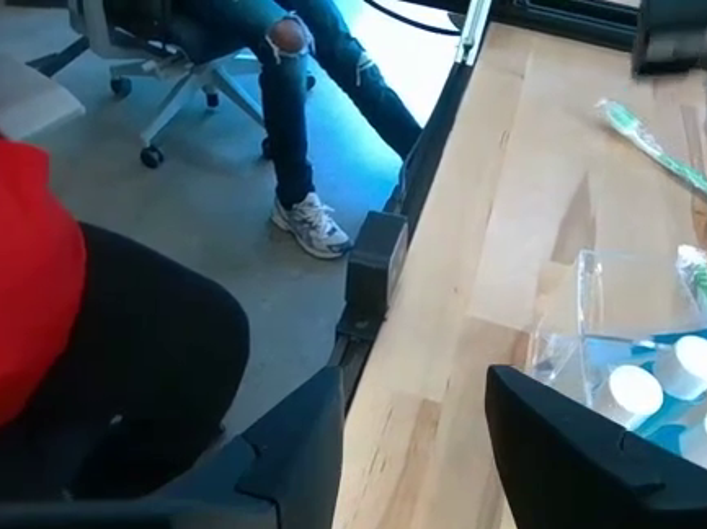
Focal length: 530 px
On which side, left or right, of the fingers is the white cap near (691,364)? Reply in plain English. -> Aligning the TCP with the white cap near (691,364) requires a shift to the right.
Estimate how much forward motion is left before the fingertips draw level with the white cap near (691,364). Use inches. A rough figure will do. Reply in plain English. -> The forward offset of the white cap near (691,364) from the gripper's fingertips along the tool axis is 4 in.
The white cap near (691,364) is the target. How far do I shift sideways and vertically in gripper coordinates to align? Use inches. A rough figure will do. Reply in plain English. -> The alignment correction needed for the white cap near (691,364) in the gripper's own frame is 5 in to the right and 2 in down.
